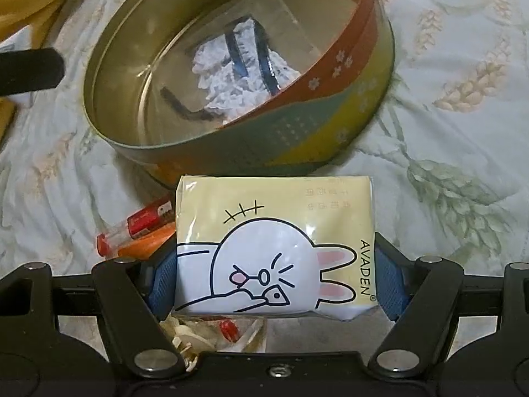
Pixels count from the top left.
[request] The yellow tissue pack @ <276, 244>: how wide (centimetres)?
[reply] Maybe 4.3 centimetres.
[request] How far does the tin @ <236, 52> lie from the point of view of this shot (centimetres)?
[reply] The camera is 30.8 centimetres from the tin @ <236, 52>.
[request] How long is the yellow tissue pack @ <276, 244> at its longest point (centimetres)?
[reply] I'd guess 6.1 centimetres.
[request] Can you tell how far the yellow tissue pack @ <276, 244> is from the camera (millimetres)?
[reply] 118 millimetres.
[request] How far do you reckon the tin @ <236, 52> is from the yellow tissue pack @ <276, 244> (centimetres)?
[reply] ~22.7 centimetres
